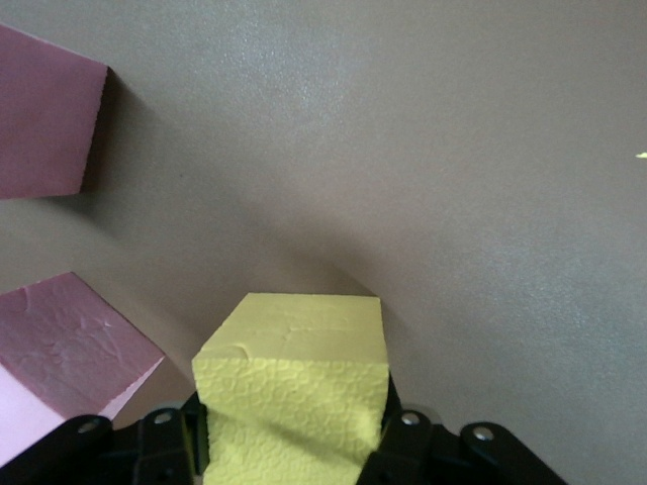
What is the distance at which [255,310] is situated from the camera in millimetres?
155

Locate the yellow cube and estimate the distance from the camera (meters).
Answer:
[294,384], 0.116 meters

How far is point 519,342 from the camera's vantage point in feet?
0.562

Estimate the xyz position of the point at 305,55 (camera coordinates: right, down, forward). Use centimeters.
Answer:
(-0.8, -7.7, 15.7)

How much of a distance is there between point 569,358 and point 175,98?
20.5 cm

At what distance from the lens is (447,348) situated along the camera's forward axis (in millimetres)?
176

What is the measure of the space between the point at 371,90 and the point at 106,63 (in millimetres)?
114

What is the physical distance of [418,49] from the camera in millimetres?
152

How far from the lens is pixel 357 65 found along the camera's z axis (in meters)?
0.156

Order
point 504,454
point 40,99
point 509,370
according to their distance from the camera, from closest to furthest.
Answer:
point 504,454 → point 40,99 → point 509,370

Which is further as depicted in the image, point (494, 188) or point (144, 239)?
point (144, 239)

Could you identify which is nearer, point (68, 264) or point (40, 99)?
point (40, 99)

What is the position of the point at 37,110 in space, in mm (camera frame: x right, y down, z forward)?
(-106, -50, 143)

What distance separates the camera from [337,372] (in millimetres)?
114

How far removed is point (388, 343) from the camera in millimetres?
178

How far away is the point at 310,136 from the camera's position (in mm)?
164

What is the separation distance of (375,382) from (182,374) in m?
0.120
